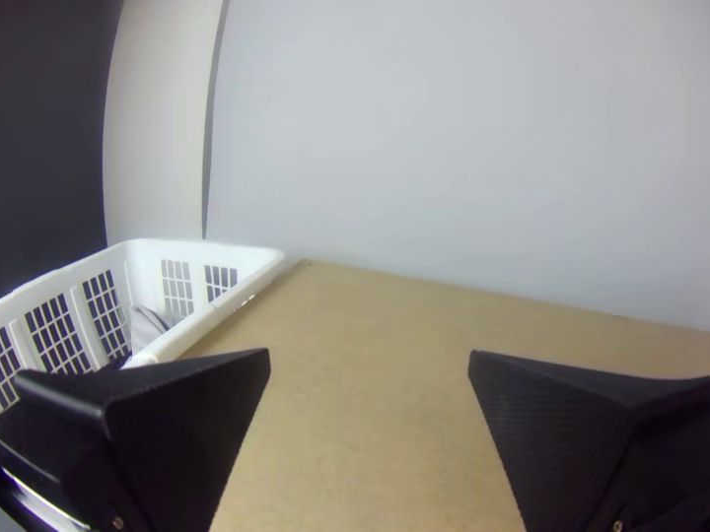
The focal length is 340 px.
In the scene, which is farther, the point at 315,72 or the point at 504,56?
the point at 315,72

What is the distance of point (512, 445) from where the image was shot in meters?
0.07

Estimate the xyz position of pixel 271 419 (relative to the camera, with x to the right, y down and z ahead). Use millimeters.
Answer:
(-64, 116, 236)

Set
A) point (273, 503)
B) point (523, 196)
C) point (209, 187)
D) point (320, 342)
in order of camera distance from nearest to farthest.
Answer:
point (273, 503) < point (320, 342) < point (523, 196) < point (209, 187)

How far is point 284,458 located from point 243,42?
915mm

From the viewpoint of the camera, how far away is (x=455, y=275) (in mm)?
745

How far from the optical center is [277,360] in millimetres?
307

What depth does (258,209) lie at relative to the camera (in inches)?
33.06

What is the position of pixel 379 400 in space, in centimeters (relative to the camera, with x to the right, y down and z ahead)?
(2.0, 11.3, 26.9)

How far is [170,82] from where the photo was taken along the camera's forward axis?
31.82 inches

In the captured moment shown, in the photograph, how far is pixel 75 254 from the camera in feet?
3.06

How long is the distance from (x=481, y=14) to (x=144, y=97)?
3.280 ft

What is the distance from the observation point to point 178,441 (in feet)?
0.19

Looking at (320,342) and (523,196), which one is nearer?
(320,342)

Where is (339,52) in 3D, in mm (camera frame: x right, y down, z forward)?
(-39, -487, 666)

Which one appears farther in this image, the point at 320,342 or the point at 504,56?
the point at 504,56

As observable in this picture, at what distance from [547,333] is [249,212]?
73.4 cm

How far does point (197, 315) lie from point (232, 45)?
0.78m

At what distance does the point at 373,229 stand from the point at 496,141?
1.104ft

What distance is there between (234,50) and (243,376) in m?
0.93

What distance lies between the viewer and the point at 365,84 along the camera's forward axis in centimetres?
67.5

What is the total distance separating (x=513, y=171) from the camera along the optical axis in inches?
25.21

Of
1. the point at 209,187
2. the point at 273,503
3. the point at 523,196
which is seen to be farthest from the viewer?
the point at 209,187
